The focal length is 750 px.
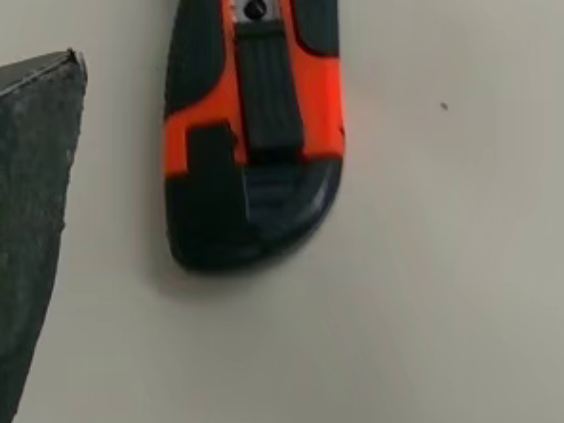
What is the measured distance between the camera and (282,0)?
17.8cm

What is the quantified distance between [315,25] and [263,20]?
0.01m

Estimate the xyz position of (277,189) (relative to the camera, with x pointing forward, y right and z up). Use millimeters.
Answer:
(161, -1, 5)

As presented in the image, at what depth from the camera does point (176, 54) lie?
173 millimetres

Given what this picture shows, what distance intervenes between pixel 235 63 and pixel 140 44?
25 mm

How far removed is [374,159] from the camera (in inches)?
6.56

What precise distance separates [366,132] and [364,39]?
0.083ft

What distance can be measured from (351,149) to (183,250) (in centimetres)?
4.3

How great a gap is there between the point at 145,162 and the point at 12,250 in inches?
3.72

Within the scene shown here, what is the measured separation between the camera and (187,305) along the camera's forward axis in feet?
0.51

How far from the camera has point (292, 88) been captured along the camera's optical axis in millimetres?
168

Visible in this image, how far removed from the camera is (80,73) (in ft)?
0.32

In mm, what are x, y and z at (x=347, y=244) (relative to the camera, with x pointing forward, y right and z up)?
(160, 14, -7)

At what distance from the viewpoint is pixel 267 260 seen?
0.16 m

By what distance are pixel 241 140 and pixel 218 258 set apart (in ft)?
0.09

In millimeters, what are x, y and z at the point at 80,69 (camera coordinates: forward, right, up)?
(98, -26, 19)

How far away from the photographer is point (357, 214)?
16.2cm

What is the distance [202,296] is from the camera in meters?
0.15
